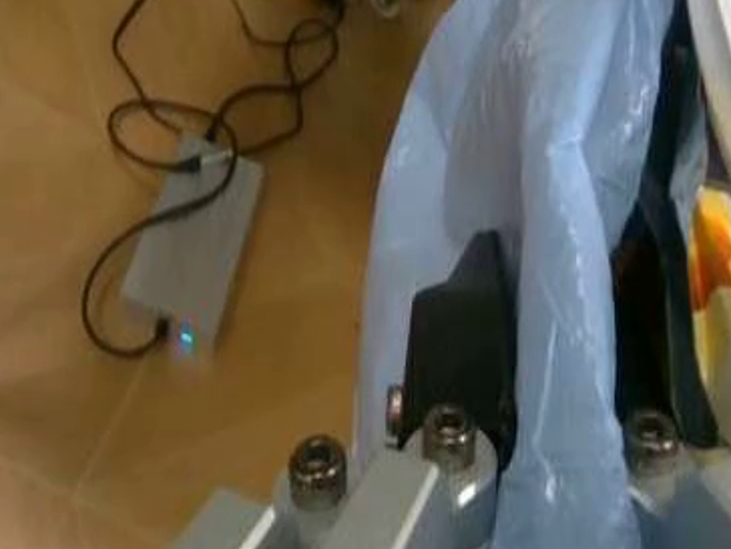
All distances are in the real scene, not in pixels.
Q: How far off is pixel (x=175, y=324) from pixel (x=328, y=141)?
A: About 0.398 metres.
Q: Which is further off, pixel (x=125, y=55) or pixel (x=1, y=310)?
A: My answer is pixel (x=125, y=55).
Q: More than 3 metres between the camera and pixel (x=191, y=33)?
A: No.
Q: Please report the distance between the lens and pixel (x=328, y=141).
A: I'd estimate 1.226 metres.
